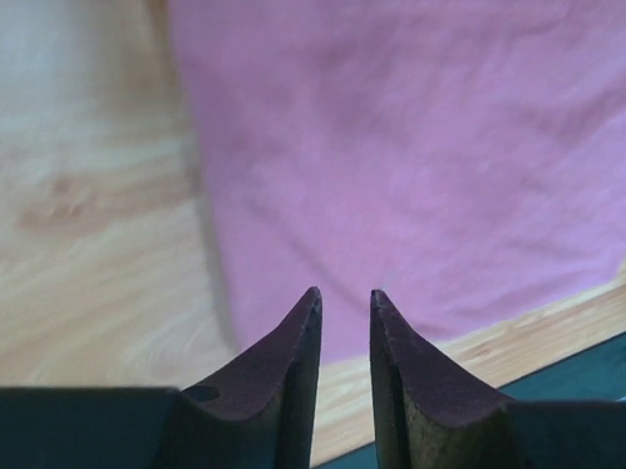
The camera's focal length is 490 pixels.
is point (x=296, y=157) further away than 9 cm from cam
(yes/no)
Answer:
yes
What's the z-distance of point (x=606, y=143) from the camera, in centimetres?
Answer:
about 23.1 cm
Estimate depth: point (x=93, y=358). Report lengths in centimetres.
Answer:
about 24.1 cm
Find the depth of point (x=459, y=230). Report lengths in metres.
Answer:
about 0.233 m
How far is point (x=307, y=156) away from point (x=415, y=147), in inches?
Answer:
about 1.8 in
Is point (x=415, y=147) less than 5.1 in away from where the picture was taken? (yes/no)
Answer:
no
